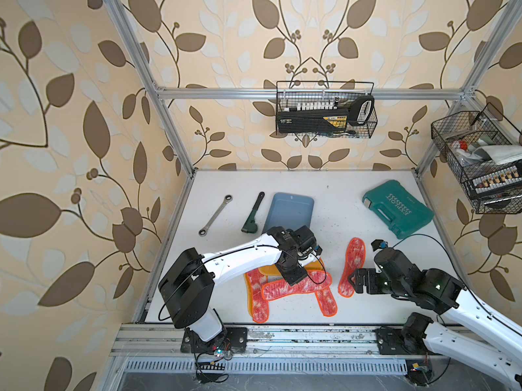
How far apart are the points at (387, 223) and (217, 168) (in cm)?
86.9
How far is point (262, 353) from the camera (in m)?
0.735
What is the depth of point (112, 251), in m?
0.752
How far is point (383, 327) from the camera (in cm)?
76.7
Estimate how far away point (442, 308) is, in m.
0.492
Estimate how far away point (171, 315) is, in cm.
44.7
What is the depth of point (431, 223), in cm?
101.8
